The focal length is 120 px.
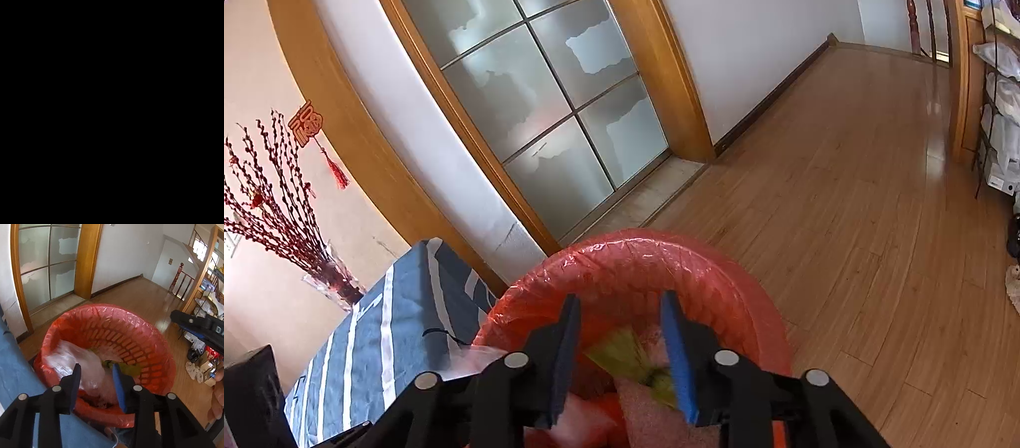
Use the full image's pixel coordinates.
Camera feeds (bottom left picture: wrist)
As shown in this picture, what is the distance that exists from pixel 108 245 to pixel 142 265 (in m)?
2.01

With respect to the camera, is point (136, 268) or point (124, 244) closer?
point (124, 244)

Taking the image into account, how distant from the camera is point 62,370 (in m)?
0.16

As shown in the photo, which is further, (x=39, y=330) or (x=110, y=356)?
(x=39, y=330)

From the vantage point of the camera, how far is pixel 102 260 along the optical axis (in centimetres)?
138.3

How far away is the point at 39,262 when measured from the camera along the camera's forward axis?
867 millimetres

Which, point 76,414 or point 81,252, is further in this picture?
point 81,252

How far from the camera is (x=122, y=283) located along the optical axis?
2456 millimetres

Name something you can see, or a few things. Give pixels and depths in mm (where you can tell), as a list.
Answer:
- green bag [128, 367]: 344 mm
- red waste basket [135, 321]: 317 mm
- clear plastic bag [79, 361]

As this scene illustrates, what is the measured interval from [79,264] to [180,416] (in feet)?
5.57

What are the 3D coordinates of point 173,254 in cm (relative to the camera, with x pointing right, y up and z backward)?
(272.3, 341.0, -347.7)

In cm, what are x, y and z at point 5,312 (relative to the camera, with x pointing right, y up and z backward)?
(-83.6, 20.2, -62.0)

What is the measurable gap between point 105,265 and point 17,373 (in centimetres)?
179.5

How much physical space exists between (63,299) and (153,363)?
159.1 centimetres

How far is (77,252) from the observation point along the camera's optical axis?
48.06 inches

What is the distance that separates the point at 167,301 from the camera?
8.639ft

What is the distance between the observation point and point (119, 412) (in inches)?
5.74

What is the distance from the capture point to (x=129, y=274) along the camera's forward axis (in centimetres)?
247.1
